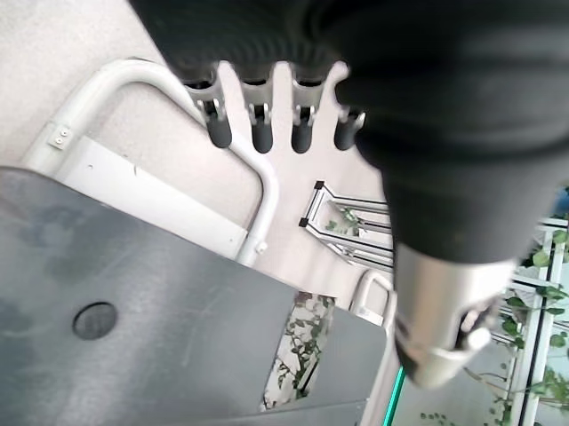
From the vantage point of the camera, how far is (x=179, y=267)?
239 mm

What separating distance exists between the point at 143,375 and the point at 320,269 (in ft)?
3.73

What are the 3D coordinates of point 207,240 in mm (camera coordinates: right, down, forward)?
(-241, 42, 819)

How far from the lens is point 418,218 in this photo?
0.06 meters

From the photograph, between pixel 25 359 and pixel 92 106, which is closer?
pixel 25 359

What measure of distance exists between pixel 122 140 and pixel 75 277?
22.37 inches

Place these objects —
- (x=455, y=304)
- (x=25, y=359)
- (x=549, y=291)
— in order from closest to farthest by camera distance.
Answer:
(x=455, y=304) → (x=25, y=359) → (x=549, y=291)

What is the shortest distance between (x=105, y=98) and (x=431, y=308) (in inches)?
28.22

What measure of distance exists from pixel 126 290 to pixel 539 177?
0.24m

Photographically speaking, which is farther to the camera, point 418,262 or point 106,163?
point 106,163

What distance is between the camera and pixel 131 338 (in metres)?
0.21

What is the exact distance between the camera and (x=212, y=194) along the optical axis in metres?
0.83

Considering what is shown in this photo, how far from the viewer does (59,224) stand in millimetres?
175

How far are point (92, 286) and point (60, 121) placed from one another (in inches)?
19.74

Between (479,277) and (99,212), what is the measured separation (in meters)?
0.22

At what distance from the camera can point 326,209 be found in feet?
4.32

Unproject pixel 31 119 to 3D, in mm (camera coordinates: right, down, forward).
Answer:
(-487, -204, 517)

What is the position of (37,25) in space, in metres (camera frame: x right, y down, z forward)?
(-0.478, -0.386, 0.511)

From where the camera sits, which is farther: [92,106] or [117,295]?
[92,106]

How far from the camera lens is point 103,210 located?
0.19 m

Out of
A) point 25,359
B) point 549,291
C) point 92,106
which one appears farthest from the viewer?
point 549,291

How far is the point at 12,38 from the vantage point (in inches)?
19.10

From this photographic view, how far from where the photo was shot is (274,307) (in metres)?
0.34
